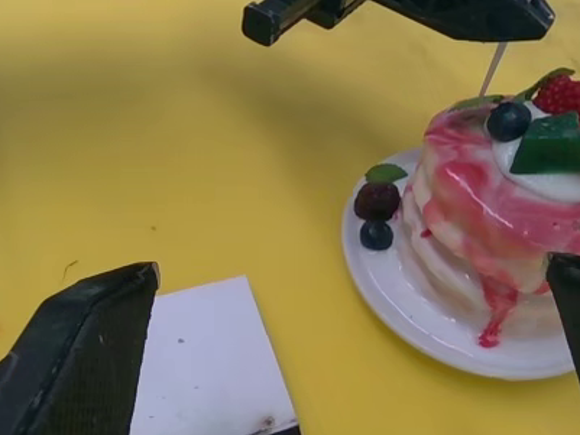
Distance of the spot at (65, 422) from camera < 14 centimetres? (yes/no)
yes

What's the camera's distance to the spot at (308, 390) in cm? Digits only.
20.7

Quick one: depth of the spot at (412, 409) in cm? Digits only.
20.5

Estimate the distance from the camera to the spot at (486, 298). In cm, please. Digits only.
19.8

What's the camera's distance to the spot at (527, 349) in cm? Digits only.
20.5

